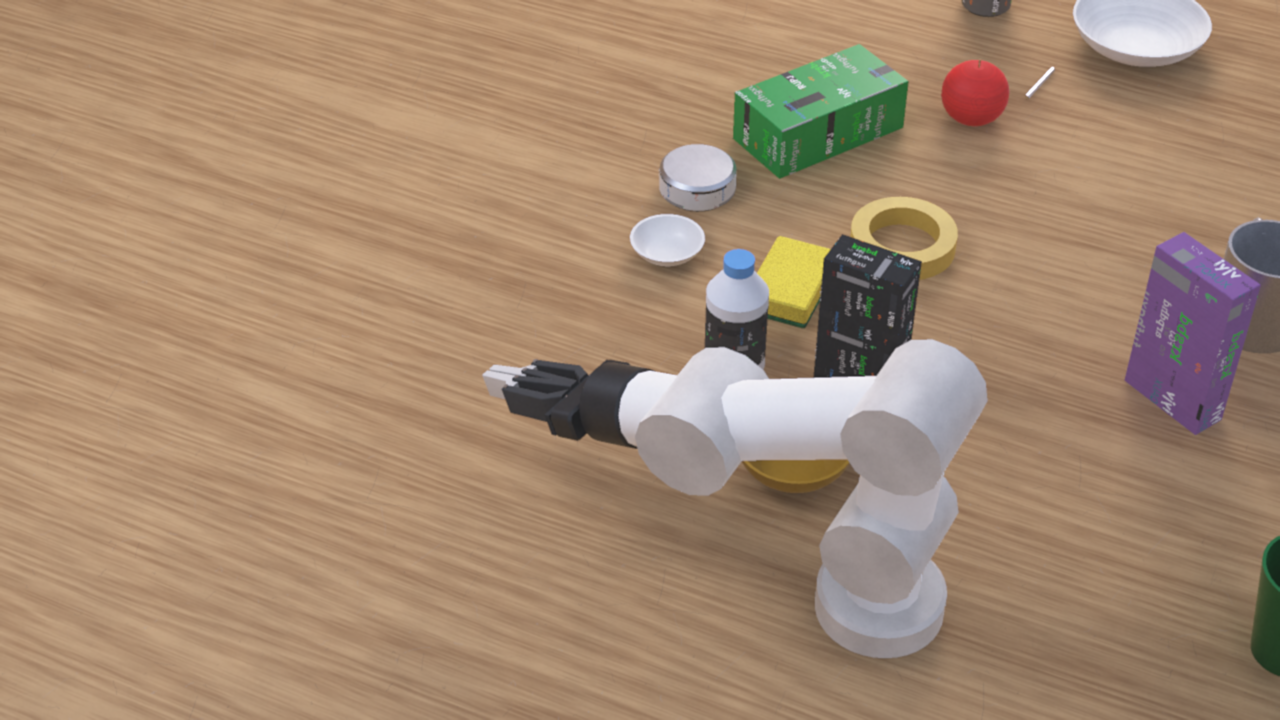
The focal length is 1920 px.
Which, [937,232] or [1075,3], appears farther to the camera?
[1075,3]

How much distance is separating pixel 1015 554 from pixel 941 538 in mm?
160

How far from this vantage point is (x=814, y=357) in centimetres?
194.7

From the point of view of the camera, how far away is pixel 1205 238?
2.09 metres

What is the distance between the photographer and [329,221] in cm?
210.7

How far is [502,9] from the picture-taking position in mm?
2418

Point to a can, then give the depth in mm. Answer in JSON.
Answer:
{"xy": [697, 178], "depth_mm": 2107}

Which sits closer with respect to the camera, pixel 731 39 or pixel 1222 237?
pixel 1222 237

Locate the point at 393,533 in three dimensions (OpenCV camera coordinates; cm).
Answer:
(-22.7, 16.0, 177.2)

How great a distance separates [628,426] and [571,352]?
0.33m

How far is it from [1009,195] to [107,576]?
3.447 ft

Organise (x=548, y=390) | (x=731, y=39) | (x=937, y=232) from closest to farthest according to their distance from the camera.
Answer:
(x=548, y=390) → (x=937, y=232) → (x=731, y=39)

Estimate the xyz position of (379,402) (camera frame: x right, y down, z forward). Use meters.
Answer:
(-0.257, 0.042, 1.899)

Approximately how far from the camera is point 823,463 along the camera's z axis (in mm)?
1832

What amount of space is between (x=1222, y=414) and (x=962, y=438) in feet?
1.56

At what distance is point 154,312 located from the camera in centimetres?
199.6

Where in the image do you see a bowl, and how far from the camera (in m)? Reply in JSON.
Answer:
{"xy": [667, 239], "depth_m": 2.079}

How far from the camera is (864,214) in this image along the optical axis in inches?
81.83

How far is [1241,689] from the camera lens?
1.64 meters
